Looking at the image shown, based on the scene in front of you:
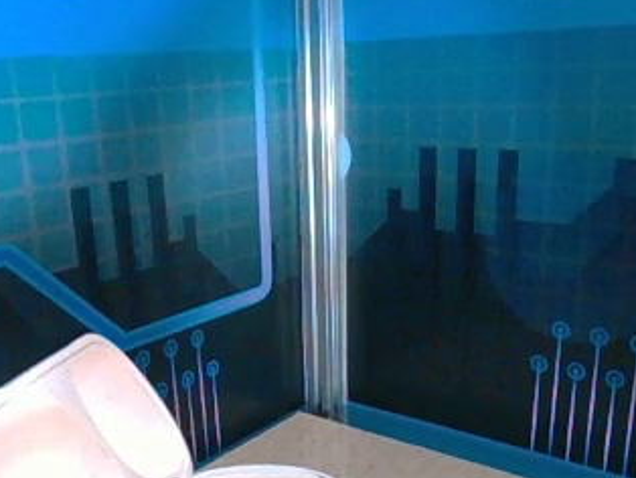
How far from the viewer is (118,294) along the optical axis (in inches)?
27.77

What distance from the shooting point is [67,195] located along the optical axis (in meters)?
0.65

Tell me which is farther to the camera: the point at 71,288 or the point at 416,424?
the point at 416,424

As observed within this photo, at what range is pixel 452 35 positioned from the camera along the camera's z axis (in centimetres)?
79.3

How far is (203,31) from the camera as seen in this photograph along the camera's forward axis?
2.493 feet

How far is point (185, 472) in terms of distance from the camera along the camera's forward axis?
3.58 inches

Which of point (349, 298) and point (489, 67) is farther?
point (349, 298)

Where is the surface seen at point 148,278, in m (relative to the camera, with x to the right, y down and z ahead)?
(-0.159, 0.037, 0.733)

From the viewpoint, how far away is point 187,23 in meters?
0.74

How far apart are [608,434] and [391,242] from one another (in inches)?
11.55

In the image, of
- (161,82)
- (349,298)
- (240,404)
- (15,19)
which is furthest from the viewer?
(349,298)

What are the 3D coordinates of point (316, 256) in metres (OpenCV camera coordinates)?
(-0.003, 0.021, 0.905)

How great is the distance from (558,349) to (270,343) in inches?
12.03

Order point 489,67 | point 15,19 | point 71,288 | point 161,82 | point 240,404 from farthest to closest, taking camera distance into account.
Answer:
1. point 240,404
2. point 489,67
3. point 161,82
4. point 71,288
5. point 15,19

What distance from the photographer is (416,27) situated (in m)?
0.81

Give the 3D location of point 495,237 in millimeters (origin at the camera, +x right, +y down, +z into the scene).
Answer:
(173, 1, 803)

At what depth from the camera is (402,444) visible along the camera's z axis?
0.82 metres

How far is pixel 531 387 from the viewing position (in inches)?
31.77

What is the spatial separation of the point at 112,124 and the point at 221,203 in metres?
0.15

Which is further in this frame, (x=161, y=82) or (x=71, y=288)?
(x=161, y=82)

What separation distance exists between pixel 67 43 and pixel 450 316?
46.7 cm

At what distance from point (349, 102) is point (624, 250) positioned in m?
0.32

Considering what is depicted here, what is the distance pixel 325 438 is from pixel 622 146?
0.41m
